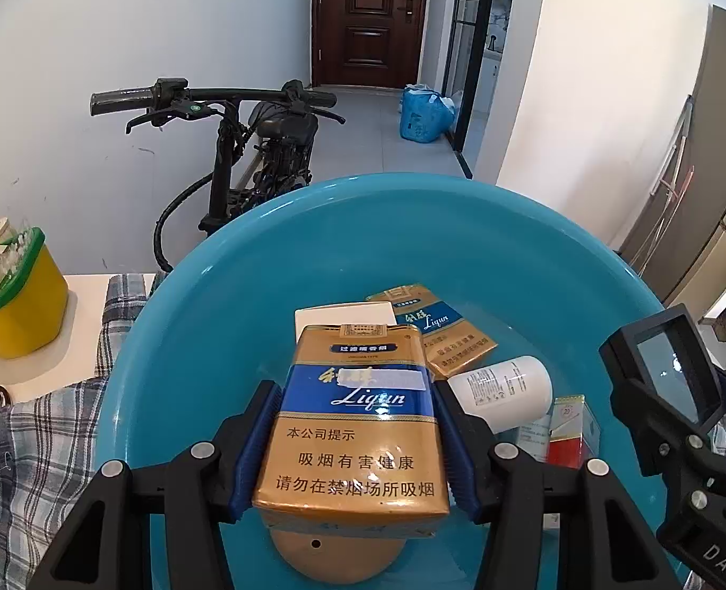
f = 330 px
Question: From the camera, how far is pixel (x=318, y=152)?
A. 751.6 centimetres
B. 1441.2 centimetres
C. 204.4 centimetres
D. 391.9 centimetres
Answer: C.

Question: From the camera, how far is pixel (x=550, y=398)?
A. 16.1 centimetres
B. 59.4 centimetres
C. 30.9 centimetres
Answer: A.

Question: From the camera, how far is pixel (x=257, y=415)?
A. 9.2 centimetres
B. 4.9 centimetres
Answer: A.

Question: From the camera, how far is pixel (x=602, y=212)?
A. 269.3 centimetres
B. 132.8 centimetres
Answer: B.

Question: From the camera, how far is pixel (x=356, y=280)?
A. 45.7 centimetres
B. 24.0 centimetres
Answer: B.

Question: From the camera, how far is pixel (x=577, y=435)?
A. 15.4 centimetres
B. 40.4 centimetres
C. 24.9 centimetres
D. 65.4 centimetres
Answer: A.

